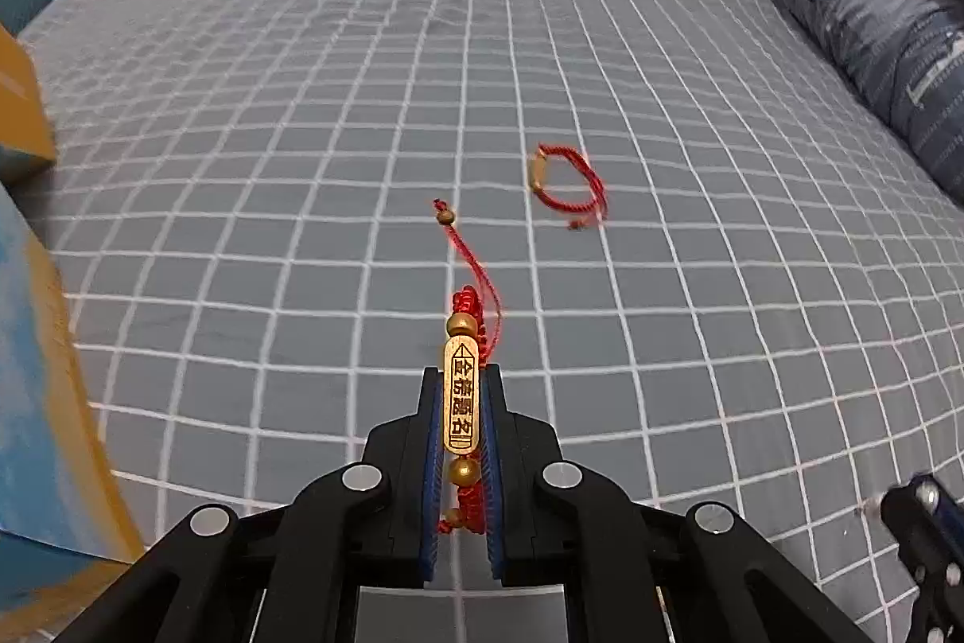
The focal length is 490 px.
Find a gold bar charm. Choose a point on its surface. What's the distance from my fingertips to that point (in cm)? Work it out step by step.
Where the fingertips would meet: pixel (458, 396), depth ≈ 13.1 cm
Gold bar charm: pixel (460, 422), depth ≈ 11.1 cm
Ahead = object depth - fingertip depth = 11.1 - 13.1 = -2.0 cm
Right of the fingertips ≈ 0.0 cm
Down from the fingertips ≈ 0.1 cm
Straight-line distance = sqrt(ahead^2 + right^2 + down^2) = sqrt((-2.0)^2 + 0.0^2 + 0.1^2) = 2.0 cm
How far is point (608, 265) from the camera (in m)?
0.298
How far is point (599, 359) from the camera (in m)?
0.254
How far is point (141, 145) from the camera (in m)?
0.364
